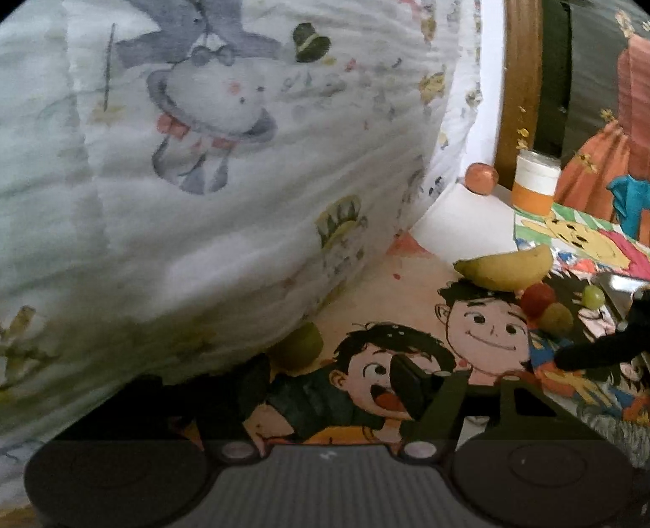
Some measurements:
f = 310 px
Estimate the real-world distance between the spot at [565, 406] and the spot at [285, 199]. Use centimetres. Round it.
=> The distance of the spot at [565, 406] from the spot at [285, 199] is about 19 centimetres.
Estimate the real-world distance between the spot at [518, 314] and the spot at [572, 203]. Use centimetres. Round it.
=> The distance of the spot at [518, 314] from the spot at [572, 203] is about 68 centimetres.
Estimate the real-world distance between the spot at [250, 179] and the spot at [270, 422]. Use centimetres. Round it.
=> The distance of the spot at [250, 179] from the spot at [270, 422] is about 11 centimetres.
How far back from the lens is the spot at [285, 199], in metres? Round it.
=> From where the picture was taken, the spot at [285, 199] is about 0.09 metres away.
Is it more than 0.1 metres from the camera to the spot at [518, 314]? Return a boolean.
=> True
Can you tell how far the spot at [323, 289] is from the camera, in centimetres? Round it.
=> The distance between the lens and the spot at [323, 289] is 13 centimetres.
